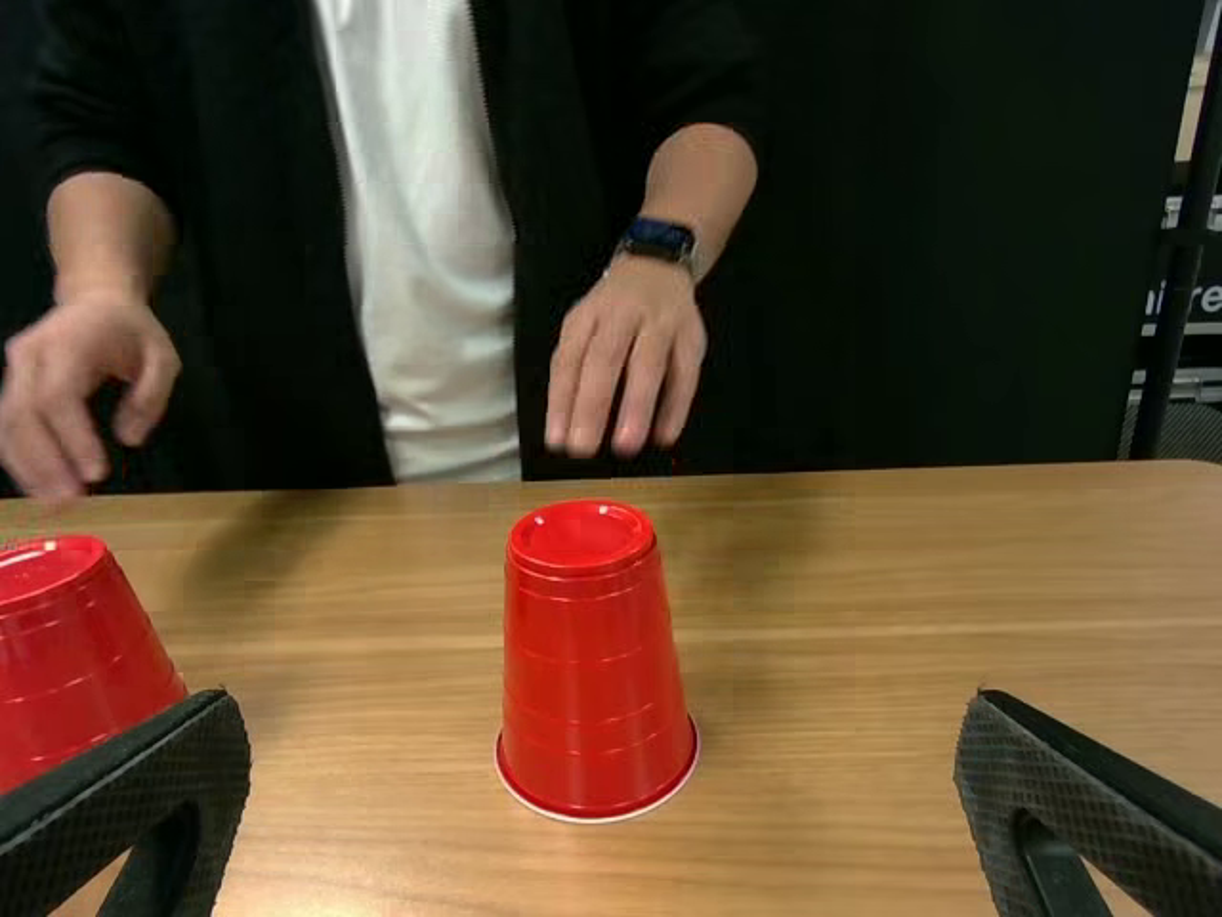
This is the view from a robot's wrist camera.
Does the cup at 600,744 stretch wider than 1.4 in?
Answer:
yes
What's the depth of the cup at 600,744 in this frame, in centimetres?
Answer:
29.8 cm
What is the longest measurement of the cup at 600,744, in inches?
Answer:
5.3 in
